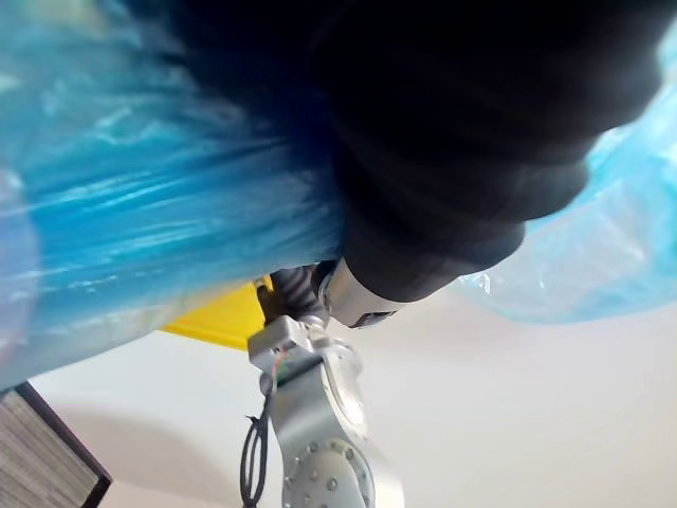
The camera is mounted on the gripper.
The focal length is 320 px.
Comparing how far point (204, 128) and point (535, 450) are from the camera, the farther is point (535, 450).
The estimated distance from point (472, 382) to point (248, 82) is forty-eight centimetres.
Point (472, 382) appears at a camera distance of forty-five centimetres.
